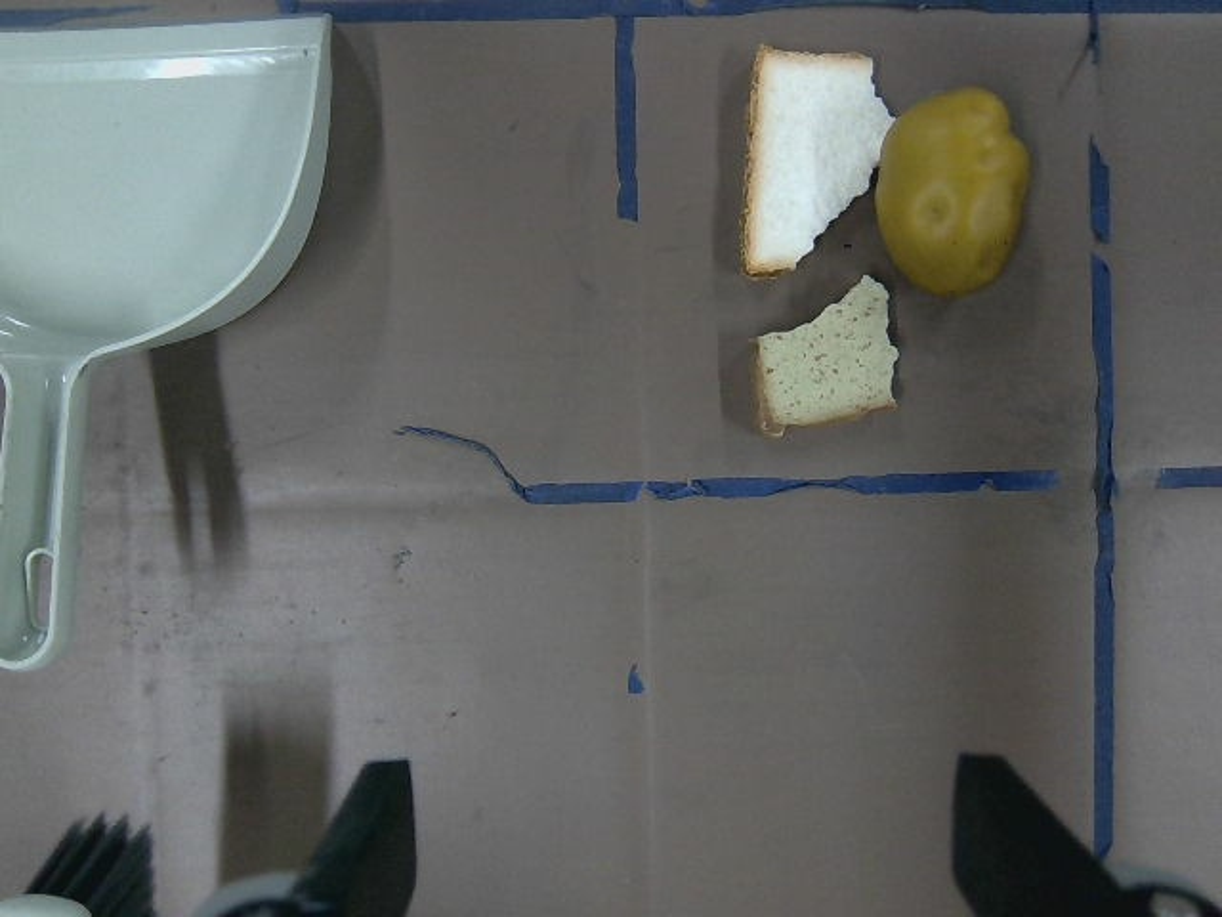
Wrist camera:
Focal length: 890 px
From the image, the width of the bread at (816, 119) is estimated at 6.2 centimeters.
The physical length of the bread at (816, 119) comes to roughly 9.0 centimeters.
